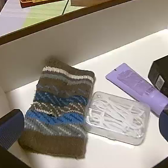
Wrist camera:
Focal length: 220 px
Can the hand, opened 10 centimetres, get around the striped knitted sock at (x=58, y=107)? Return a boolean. True
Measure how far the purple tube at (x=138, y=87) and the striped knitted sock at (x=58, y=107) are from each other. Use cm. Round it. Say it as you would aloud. Twelve centimetres.
